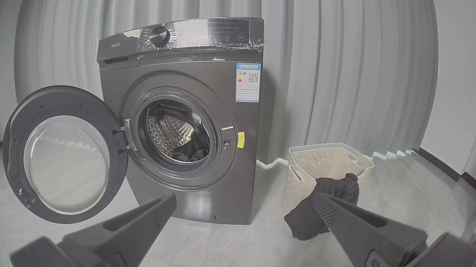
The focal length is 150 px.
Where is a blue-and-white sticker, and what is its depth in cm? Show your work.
Pixel: (248, 82)
Edge pixels: (247, 102), (248, 63)
Span in the image = sqrt((248 - 247)**2 + (102 - 63)**2) = 39 px
True span ~ 11.0 cm
Distance = focal length * true span / span in the image = 150 * 11.0 / 39 = 42.3 cm
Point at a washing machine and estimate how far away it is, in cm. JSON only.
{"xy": [226, 188], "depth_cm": 53.5}
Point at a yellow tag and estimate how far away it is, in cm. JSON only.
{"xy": [240, 139], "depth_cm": 46.3}
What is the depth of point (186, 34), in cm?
36.0
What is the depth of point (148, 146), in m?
0.536
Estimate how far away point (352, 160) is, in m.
0.658
